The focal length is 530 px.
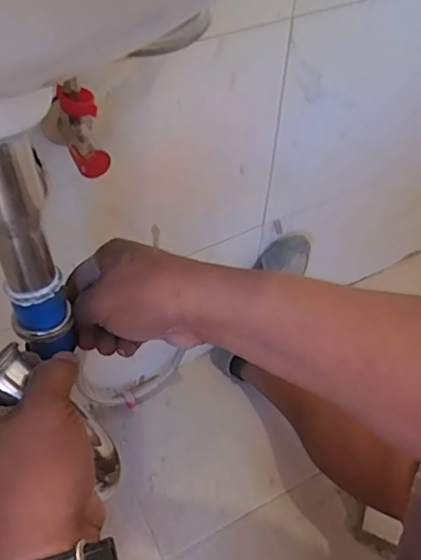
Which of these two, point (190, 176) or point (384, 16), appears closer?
point (190, 176)

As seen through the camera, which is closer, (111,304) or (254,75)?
(111,304)

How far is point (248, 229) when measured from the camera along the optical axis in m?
0.74

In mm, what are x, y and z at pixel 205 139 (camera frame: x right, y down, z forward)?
(-5, -158, 586)

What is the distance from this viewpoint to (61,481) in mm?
267

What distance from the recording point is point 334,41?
2.998 feet

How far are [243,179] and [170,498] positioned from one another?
0.47 m

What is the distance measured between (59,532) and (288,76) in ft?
1.65

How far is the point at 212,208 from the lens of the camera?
67.4cm

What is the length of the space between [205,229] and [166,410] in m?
0.34

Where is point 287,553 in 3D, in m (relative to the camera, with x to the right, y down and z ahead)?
(0.108, 0.384, 0.755)

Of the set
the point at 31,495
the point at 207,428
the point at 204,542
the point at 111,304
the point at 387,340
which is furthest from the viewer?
the point at 207,428

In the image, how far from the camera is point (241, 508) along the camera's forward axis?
782 mm

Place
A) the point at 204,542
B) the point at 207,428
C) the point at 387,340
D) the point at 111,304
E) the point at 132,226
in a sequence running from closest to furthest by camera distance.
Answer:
the point at 387,340
the point at 111,304
the point at 132,226
the point at 204,542
the point at 207,428

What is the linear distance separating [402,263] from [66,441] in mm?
981

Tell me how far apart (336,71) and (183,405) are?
2.144ft

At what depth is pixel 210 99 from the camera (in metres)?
0.55

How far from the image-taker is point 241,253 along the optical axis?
769mm

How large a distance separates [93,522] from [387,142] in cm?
91.0

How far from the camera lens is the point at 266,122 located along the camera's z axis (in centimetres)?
60.5

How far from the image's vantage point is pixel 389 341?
304mm

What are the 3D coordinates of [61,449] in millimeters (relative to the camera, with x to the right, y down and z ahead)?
(-76, 86, 273)

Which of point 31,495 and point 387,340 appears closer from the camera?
point 31,495
